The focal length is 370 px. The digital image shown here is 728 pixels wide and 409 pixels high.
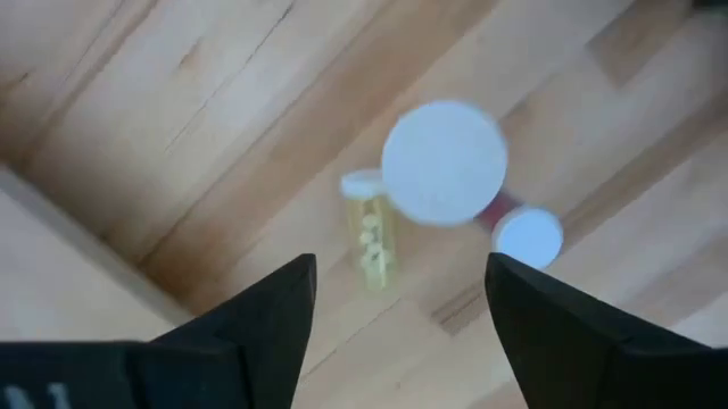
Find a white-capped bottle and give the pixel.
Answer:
(445, 161)

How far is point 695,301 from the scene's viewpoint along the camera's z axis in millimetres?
235

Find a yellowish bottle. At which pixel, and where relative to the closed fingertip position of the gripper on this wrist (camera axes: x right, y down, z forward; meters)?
(369,231), offset (-0.011, -0.004, 0.106)

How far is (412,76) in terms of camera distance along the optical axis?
0.634 feet

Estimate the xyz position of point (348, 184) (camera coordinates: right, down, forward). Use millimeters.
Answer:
(-12, -12, 206)

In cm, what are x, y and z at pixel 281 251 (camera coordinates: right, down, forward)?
(-5.3, 2.7, 21.8)

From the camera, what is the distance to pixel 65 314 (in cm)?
18.1

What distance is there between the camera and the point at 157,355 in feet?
0.13

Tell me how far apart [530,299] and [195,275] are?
0.662 feet

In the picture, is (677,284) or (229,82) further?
(677,284)

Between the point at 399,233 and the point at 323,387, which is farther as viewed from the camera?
the point at 323,387

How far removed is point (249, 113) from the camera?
0.641 feet

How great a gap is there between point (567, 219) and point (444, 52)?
0.400 feet

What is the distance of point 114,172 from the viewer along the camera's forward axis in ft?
0.67

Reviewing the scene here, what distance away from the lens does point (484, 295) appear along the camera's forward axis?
23.1cm

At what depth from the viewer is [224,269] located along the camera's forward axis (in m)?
0.22

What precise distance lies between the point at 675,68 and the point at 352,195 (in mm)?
184

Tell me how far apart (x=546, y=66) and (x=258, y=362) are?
19.8 centimetres
